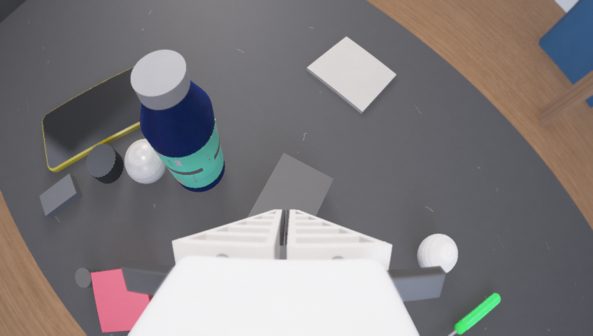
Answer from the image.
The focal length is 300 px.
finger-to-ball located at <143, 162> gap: 14.2cm
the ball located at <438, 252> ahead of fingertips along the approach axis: 6.9cm
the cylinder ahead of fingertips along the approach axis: 2.6cm
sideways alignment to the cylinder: left by 17.0cm
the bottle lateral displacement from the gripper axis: left by 5.9cm
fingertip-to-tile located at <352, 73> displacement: right by 7.0cm / up by 9.3cm / forward by 19.5cm
